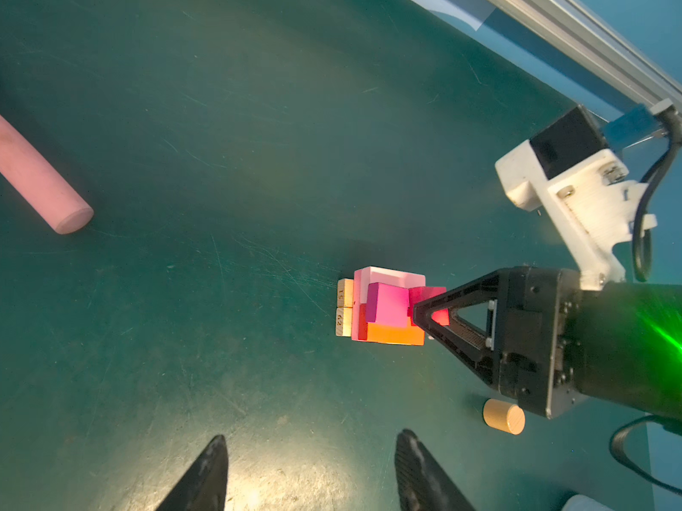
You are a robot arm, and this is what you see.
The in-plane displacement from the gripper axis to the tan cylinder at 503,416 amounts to 21.1 cm to the right and 17.9 cm down.
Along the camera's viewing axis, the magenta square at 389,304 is 22.8 cm out.
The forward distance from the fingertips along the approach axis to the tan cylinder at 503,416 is 15.2 cm.
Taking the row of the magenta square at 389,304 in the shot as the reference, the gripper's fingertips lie below it.
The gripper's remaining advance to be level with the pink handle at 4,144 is 12.4 cm.
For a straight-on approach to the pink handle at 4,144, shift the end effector 17.8 cm to the left and 7.7 cm up.
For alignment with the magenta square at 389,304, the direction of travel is right.
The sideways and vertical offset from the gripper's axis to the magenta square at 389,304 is 6.4 cm to the right and 3.3 cm down.
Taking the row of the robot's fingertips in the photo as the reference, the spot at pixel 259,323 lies above it.
